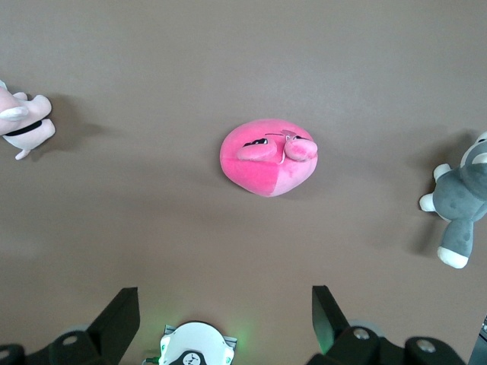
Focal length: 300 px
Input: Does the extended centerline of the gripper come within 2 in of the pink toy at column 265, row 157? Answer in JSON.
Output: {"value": false}
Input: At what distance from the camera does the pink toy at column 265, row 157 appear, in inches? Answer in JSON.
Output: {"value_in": 18.9}
